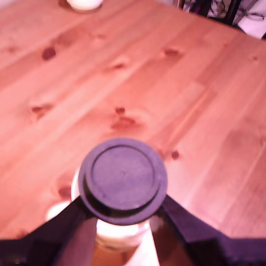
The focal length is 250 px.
### how wide is the blackish-brown capsule at (123, 178), more than 90 mm?
[A] Yes
[B] No
B

